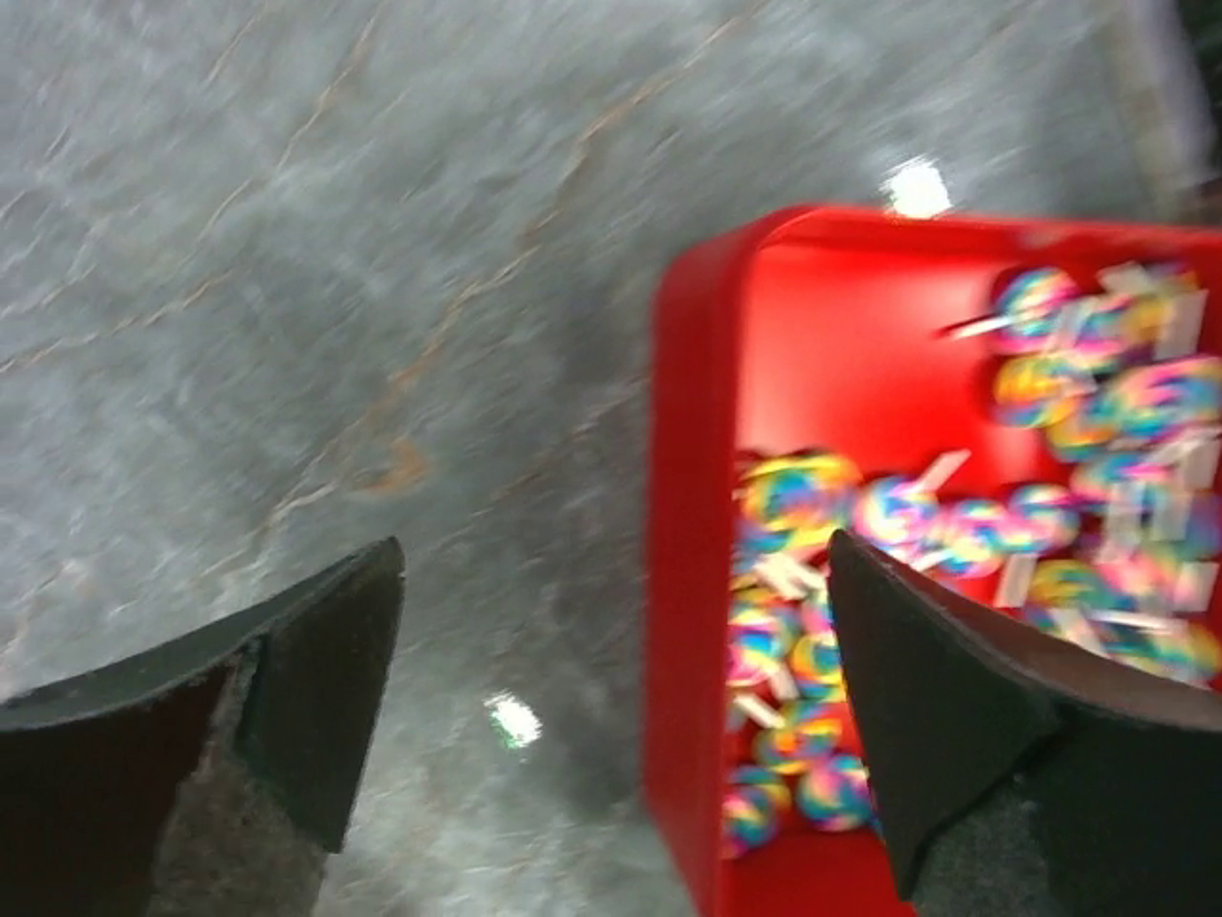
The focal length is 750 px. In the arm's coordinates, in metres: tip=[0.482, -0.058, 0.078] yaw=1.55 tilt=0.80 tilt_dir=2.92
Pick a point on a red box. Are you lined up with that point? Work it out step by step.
Red box: pixel (799, 319)
Where the gripper would land if it went straight down: (570, 506)
Gap right in the picture ~ 0.067 m
Gap up in the picture ~ 0.053 m
Picture right, in the arm's axes = (cos(yaw), sin(yaw)) = (cos(1.55), sin(1.55)) = (0.021, 1.000)
Picture up, in the arm's axes = (-sin(yaw), cos(yaw)) = (-1.000, 0.021)
Move = gap right * picture right + gap up * picture up = 0.067 * (0.021, 1.000) + 0.053 * (-1.000, 0.021) = (-0.052, 0.068) m
Target = tip + move = (0.482, -0.058) + (-0.052, 0.068) = (0.430, 0.010) m
Length of the move = sqrt((-0.052)**2 + 0.068**2) = 0.086 m
Lined up (within 0.02 m)? 0.086 >= 0.02, so no
